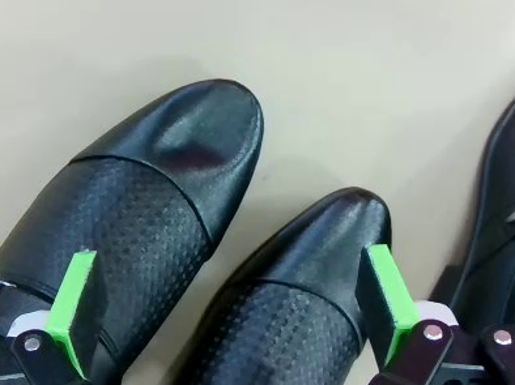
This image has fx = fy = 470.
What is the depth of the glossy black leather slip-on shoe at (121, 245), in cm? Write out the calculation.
True size ≈ 8.3 cm
Endpoints: (43, 190), (184, 289)
Size in pixels = sqrt((184 - 43)^2 + (289 - 190)^2) = 172 px
Depth = focal length * true size / size in pixels = 470 * 8.3 / 172 = 22.7 cm
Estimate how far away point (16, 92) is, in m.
0.249
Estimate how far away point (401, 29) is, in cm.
29.4
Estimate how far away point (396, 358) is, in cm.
8.5
